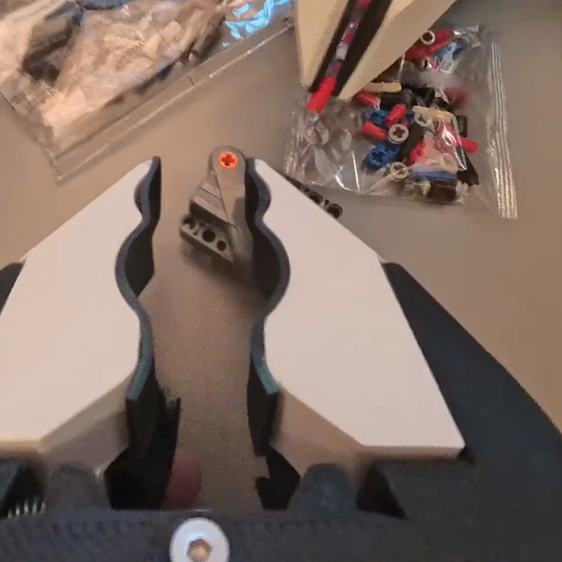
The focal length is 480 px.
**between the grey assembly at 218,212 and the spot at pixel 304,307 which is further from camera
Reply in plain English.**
From the camera's viewpoint, the farther of the grey assembly at 218,212 and the spot at pixel 304,307 is the grey assembly at 218,212.

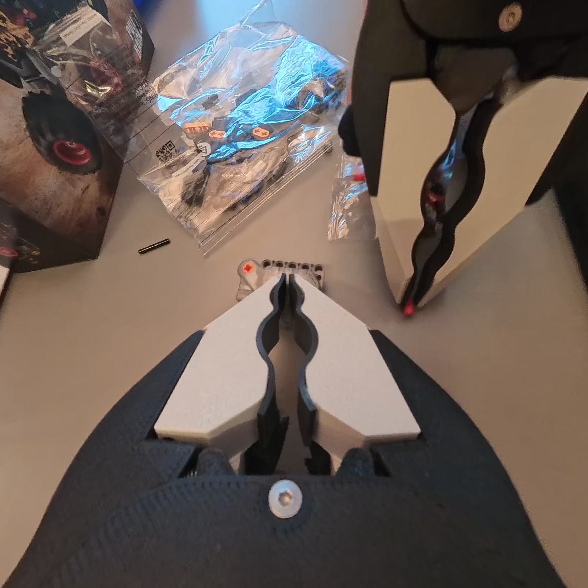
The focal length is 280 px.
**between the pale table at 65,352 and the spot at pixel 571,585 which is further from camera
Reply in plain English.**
From the camera's viewpoint, the farther of the pale table at 65,352 and the spot at pixel 571,585 is the pale table at 65,352.

